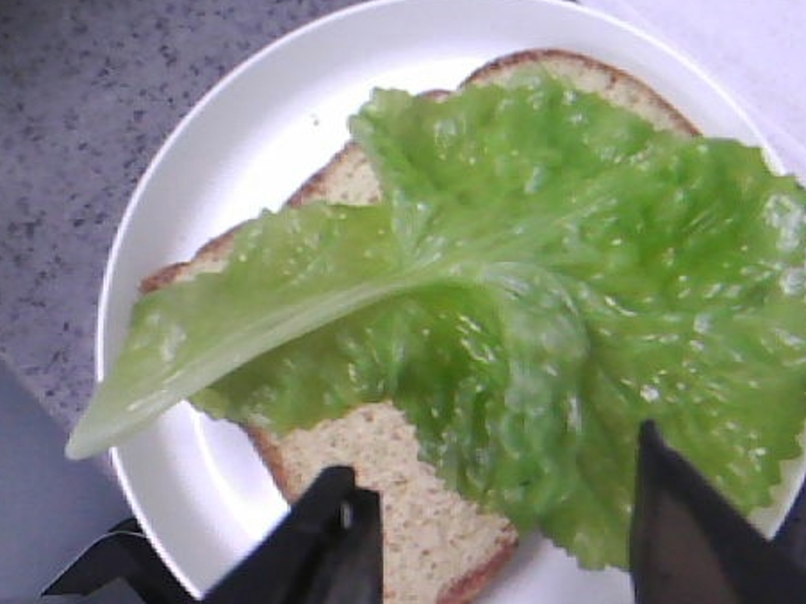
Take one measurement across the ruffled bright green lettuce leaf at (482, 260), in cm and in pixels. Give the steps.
True span ~ 10.5 cm
Edges: (437, 471), (521, 81)
Span in pixels = sqrt((521 - 437)**2 + (471 - 81)**2) = 399 px
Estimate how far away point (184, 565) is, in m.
0.21
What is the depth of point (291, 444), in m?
0.22
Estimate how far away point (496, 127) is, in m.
0.23
